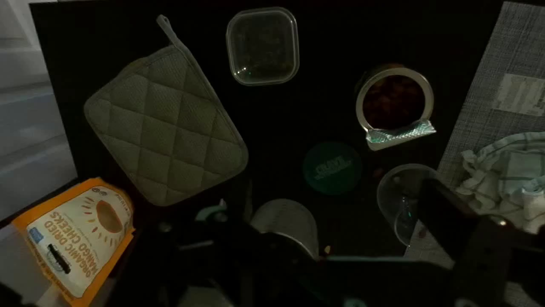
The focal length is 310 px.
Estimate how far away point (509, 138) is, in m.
0.405
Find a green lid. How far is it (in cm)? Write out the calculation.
Location: (332, 163)
Edges: (303, 168), (361, 168)
Apparent size = 361 - 303 = 58 px
Physical size ≈ 8.5 cm
Depth = focal length * physical size / apparent size = 310 * 8.5 / 58 = 45.4 cm
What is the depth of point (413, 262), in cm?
9.5
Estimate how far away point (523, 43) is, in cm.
36.7
